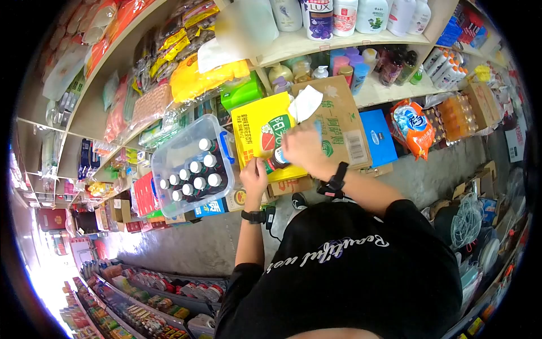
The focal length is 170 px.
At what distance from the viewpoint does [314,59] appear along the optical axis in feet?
2.69

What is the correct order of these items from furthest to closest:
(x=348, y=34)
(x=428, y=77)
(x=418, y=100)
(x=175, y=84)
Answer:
(x=418, y=100) > (x=428, y=77) > (x=175, y=84) > (x=348, y=34)

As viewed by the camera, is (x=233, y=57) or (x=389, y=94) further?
(x=389, y=94)

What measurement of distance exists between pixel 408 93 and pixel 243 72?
856mm

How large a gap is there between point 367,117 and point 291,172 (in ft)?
2.25

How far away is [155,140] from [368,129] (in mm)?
1164

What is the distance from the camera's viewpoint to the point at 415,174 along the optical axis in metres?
1.15

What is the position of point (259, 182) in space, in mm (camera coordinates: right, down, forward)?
(-36, 36, 464)

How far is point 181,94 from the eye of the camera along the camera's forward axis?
49.3cm

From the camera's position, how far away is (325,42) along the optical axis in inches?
17.44

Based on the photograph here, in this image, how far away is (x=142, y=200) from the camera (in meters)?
0.85

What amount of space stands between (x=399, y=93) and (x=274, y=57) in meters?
0.70

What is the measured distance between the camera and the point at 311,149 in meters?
0.40

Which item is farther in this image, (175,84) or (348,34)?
(175,84)

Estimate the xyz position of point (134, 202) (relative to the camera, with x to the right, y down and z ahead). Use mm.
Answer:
(-954, 231, 893)

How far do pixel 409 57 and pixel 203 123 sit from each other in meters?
1.02

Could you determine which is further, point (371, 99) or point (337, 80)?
point (371, 99)

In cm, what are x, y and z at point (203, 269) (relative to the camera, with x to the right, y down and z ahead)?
(-71.1, 102.1, 144.3)

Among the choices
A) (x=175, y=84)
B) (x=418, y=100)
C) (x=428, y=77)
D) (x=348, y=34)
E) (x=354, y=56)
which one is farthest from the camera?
(x=418, y=100)

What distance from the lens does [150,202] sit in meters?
0.83

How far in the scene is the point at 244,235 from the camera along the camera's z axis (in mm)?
459

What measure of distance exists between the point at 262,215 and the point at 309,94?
0.40m

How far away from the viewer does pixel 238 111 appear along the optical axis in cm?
55.5
